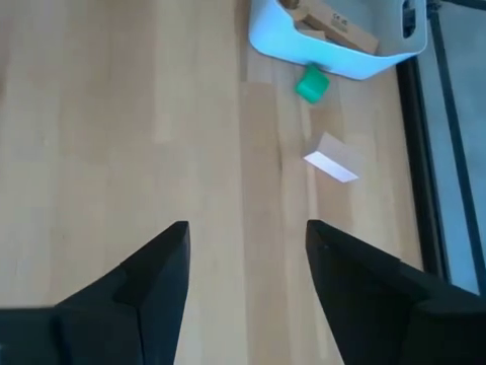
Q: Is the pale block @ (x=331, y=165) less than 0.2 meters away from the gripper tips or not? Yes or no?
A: No
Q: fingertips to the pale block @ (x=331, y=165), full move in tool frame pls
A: The fingertips will meet the pale block @ (x=331, y=165) after a gripper-frame move of 0.121 meters to the right, 0.062 meters down and 0.265 meters forward.
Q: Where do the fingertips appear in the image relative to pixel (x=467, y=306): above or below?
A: The fingertips appear above pixel (x=467, y=306) in the image.
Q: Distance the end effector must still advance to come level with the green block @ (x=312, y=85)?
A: Around 0.315 meters to go.
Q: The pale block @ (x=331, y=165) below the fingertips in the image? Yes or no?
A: No.
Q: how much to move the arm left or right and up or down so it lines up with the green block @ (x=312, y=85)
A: Roughly 0.103 meters to the right and 0.023 meters up.
